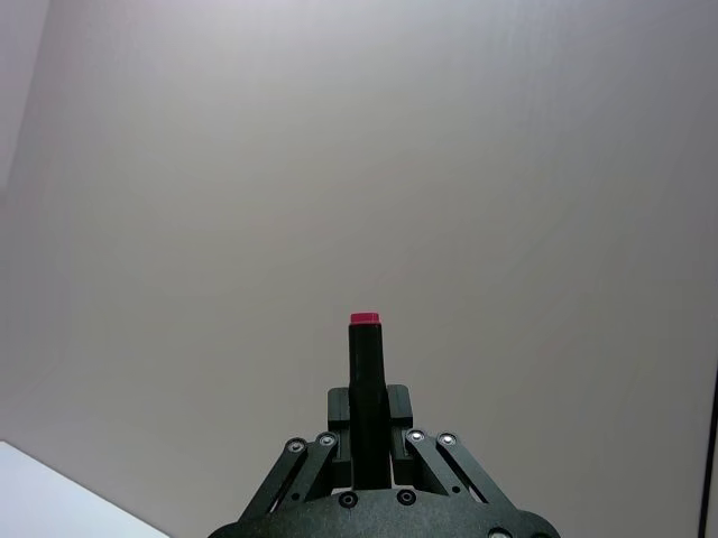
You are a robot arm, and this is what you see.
Query: Say the depth of pixel (x=705, y=201).
A: 0.64 m
B: 1.32 m
C: 2.72 m
D: 0.31 m
Result: D
Query: Looking at this photo, what's the depth of pixel (x=156, y=396)?
A: 0.52 m
B: 0.25 m
C: 0.75 m
D: 0.36 m
Result: A
Query: Estimate how far from the lens pixel (x=693, y=520) is.
A: 0.04 m
B: 0.07 m
C: 0.15 m
D: 0.30 m
Result: D
Query: Which is nearer to us in this shot, pixel (x=30, y=82) or pixel (x=17, y=450)?
A: pixel (x=17, y=450)
B: pixel (x=30, y=82)
Result: A
Query: How far off is pixel (x=426, y=402) from whoever took this picture?
A: 0.39 m
B: 0.10 m
C: 0.25 m
D: 0.16 m
Result: A
Query: Camera-to-pixel (x=532, y=158) range?
A: 0.37 m
B: 1.46 m
C: 0.73 m
Result: A
Query: Estimate the real-world distance between pixel (x=532, y=158) and pixel (x=705, y=201).
A: 0.07 m
B: 0.12 m
C: 0.04 m
Result: B
